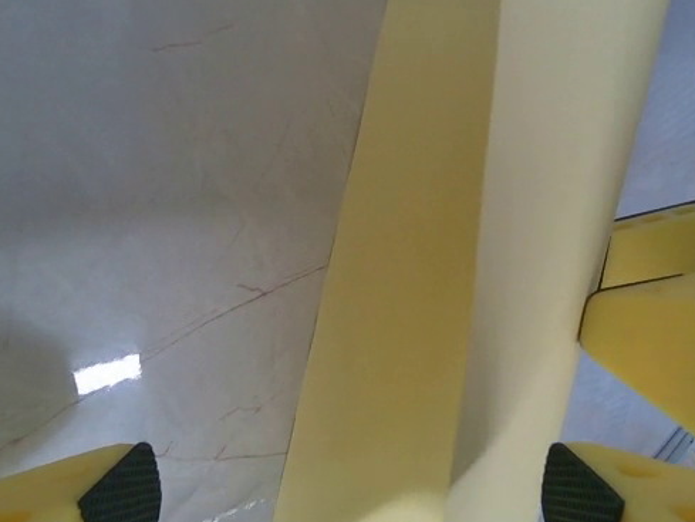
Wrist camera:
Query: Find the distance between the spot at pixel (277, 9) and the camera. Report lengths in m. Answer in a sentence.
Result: The depth of the spot at pixel (277, 9) is 0.106 m.
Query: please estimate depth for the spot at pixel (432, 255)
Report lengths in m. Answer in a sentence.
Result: From the viewpoint of this photo, the spot at pixel (432, 255) is 0.137 m away.
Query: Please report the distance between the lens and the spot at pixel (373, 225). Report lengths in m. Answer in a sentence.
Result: The distance from the camera to the spot at pixel (373, 225) is 0.136 m.
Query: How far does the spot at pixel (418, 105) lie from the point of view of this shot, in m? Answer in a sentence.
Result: The distance from the camera to the spot at pixel (418, 105) comes out to 0.132 m.
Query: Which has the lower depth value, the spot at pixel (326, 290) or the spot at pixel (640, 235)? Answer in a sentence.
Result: The spot at pixel (326, 290) and the spot at pixel (640, 235) differ in depth, and the closer of them is the spot at pixel (326, 290).
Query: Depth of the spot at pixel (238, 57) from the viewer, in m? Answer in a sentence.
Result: The spot at pixel (238, 57) is at a depth of 0.104 m.
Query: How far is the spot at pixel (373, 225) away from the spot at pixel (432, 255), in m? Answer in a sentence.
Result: The direct distance between the spot at pixel (373, 225) and the spot at pixel (432, 255) works out to 0.016 m.
